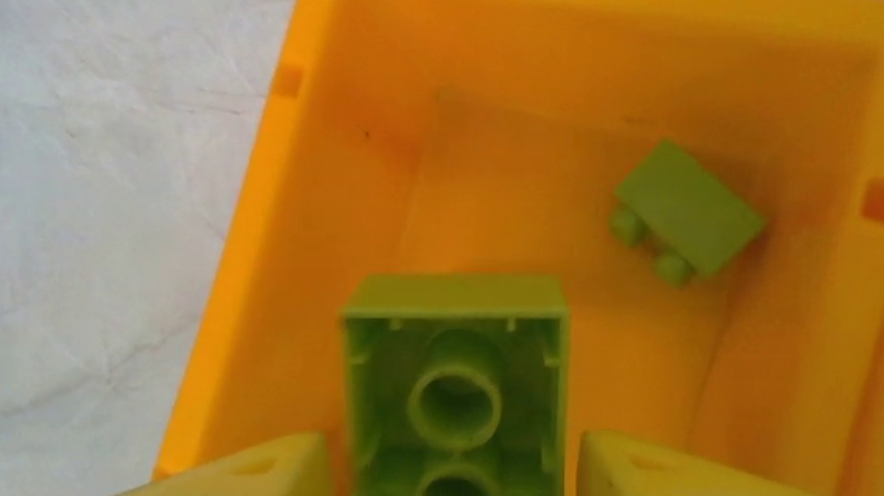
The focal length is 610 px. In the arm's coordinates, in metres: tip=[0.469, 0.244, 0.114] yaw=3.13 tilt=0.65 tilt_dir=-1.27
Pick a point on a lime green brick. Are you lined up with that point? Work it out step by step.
Lime green brick: at (452, 373)
Going straight down, the gripper lands at: (455, 460)
Offset right in the image ~ 0.001 m
Offset up in the image ~ 0.013 m
Image right, in the arm's axes = (cos(yaw), sin(yaw)) = (cos(3.13), sin(3.13)) = (-1.000, 0.012)
Image up, in the arm's axes = (-sin(yaw), cos(yaw)) = (-0.012, -1.000)
Move = offset right * image right + offset up * image up = 0.001 * (-1.000, 0.012) + 0.013 * (-0.012, -1.000) = (-0.001, -0.013) m
New position = tip + move = (0.469, 0.244) + (-0.001, -0.013) = (0.468, 0.231) m
Distance to move = sqrt((-0.001)**2 + (-0.013)**2) = 0.013 m
Lined up (within 0.02 m)? 0.013 < 0.02, so yes
